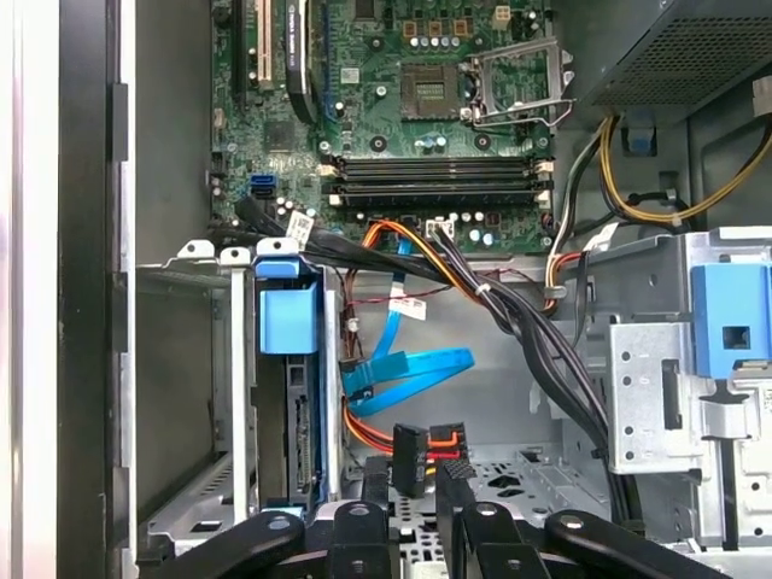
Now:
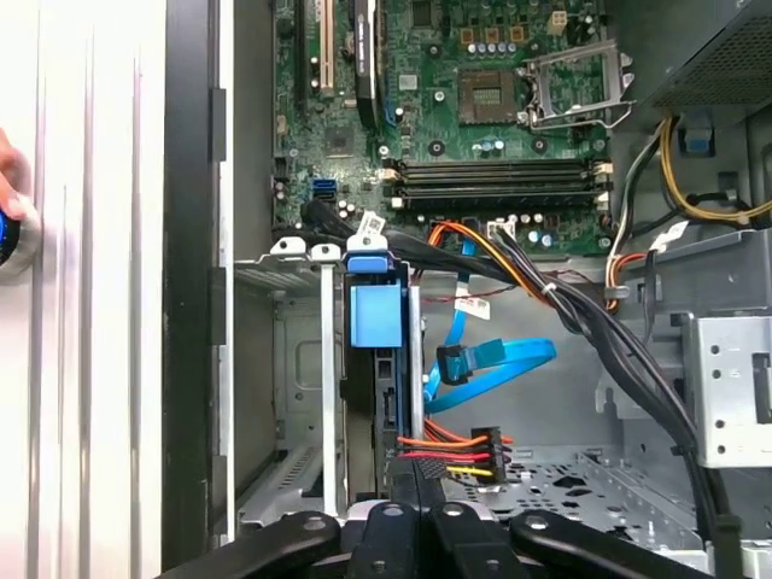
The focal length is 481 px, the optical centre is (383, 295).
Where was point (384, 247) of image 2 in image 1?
[295, 252]
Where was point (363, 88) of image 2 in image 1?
[294, 83]
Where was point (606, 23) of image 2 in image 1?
[551, 19]
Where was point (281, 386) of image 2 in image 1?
[220, 386]
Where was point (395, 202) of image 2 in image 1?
[332, 199]
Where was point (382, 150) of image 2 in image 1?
[323, 145]
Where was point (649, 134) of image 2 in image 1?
[591, 132]
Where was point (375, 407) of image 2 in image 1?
[287, 414]
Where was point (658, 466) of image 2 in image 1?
[590, 465]
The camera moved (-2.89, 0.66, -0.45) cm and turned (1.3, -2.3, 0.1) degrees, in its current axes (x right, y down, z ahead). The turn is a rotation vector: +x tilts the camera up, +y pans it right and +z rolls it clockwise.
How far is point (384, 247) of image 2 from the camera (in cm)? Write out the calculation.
Same point in image 1: (295, 252)
Lens distortion: small
With the camera's turn undone = (295, 252) rotated by (-1.3, 2.3, -0.1) degrees = (315, 263)
Parallax in x = 315 - 384 = -69 px
Pixels from centre = 315 - 383 = -68 px
Depth = (focal length * move right - pixels from centre * move ahead) / parallax = (481 * (-2.89) - (-68) * (-0.45)) / (-69) = (-1390.09 - 30.6) / (-69) = -1420.69 / (-69) = 20.6 cm
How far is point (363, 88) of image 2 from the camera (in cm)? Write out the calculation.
Same point in image 1: (294, 83)
Lens distortion: small
With the camera's turn undone = (294, 83) rotated by (-1.3, 2.3, -0.1) degrees = (314, 97)
Parallax in x = 314 - 363 = -49 px
Pixels from centre = 314 - 383 = -69 px
Depth = (focal length * move right - pixels from centre * move ahead) / parallax = (481 * (-2.89) - (-69) * (-0.45)) / (-49) = (-1390.09 - 31.05) / (-49) = -1421.14 / (-49) = 29.0 cm
